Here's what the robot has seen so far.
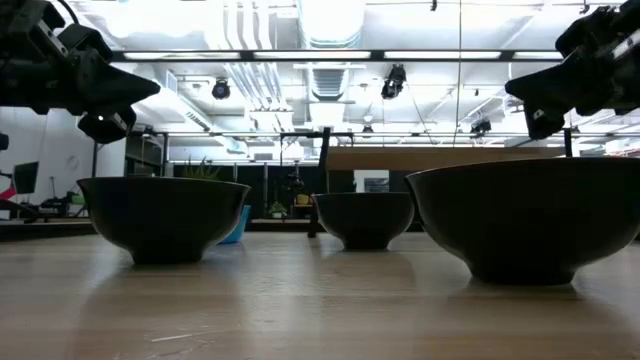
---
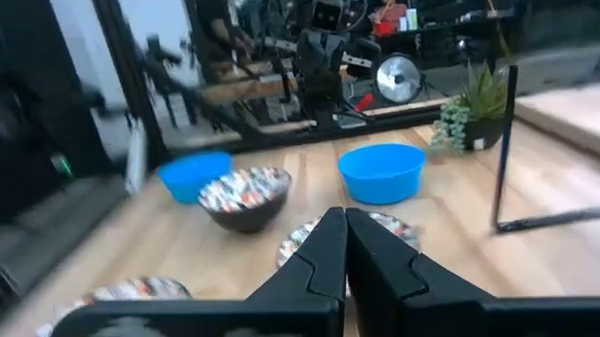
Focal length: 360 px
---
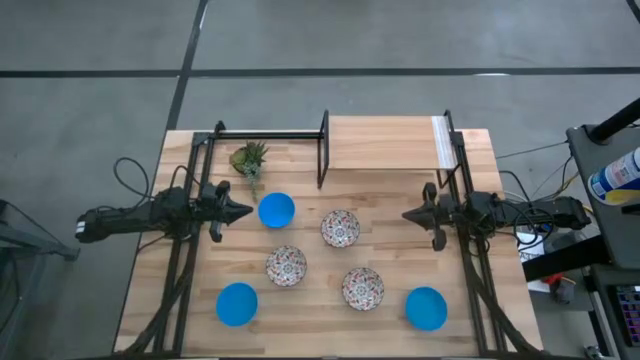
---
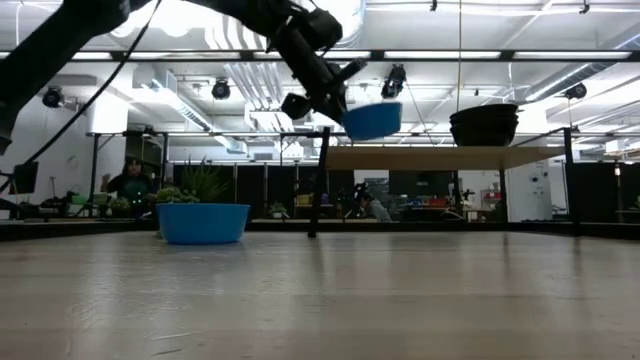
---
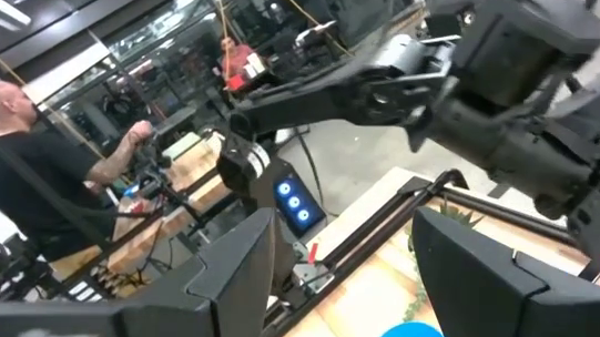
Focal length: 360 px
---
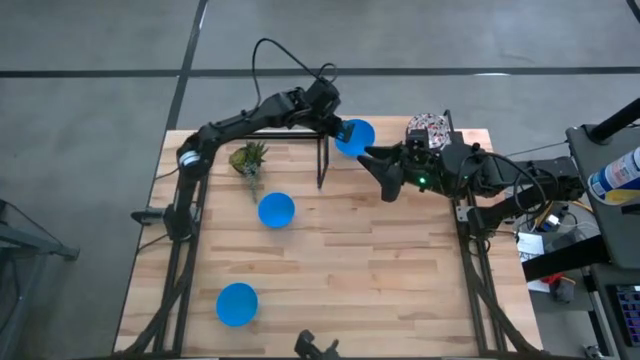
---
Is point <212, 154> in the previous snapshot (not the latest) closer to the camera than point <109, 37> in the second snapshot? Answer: No
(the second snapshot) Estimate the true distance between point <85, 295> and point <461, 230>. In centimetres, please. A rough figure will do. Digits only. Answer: 42
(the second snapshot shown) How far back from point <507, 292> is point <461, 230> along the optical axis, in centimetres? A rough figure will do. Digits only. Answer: 9
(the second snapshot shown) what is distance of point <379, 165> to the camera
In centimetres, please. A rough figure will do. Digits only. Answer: 53
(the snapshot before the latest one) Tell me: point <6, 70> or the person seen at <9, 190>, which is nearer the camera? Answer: person seen at <9, 190>
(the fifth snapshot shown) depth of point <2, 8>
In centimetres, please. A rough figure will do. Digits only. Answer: 379
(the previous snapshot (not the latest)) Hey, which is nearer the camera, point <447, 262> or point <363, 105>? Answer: point <447, 262>
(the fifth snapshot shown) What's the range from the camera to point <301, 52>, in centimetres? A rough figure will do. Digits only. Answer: 469
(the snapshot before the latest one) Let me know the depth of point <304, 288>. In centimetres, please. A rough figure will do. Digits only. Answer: 72
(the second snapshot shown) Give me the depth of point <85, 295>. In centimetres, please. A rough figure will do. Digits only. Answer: 41
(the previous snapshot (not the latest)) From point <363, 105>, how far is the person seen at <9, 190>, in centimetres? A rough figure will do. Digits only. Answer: 180
